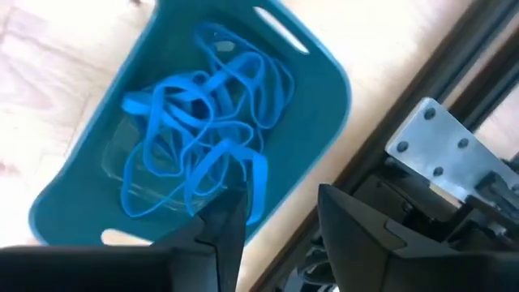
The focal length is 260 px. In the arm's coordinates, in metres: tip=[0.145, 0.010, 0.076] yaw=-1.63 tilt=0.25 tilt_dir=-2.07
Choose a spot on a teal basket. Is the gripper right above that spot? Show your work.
Teal basket: pixel (324, 81)
Where the gripper would land: (253, 130)
Offset right in the picture ≈ 0.034 m
Offset up in the picture ≈ 0.035 m
Picture right, in the arm's axes = (cos(yaw), sin(yaw)) = (cos(-1.63), sin(-1.63)) = (-0.059, -0.998)
Picture up, in the arm's axes = (-sin(yaw), cos(yaw)) = (0.998, -0.059)
Move = offset right × picture right + offset up × picture up = 0.034 × (-0.059, -0.998) + 0.035 × (0.998, -0.059) = (0.033, -0.036) m
Target = tip + move = (0.145, 0.010) + (0.033, -0.036) = (0.178, -0.026) m
Distance to move = √(0.033² + (-0.036)²) = 0.049 m
Lined up (within 0.02 m)? 0.049 ≥ 0.02, so no
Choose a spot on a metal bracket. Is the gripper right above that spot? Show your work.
Metal bracket: pixel (438, 154)
Where the gripper would land: (253, 130)
Offset right in the picture ≈ 0.156 m
Offset up in the picture ≈ -0.036 m
Picture right, in the arm's axes = (cos(yaw), sin(yaw)) = (cos(-1.63), sin(-1.63)) = (-0.059, -0.998)
Picture up, in the arm's axes = (-sin(yaw), cos(yaw)) = (0.998, -0.059)
Move = offset right × picture right + offset up × picture up = 0.156 × (-0.059, -0.998) + (-0.036) × (0.998, -0.059) = (-0.045, -0.154) m
Target = tip + move = (0.145, 0.010) + (-0.045, -0.154) = (0.100, -0.144) m
Distance to move = √((-0.045)² + (-0.154)²) = 0.160 m
Lined up (within 0.02 m)? 0.160 ≥ 0.02, so no
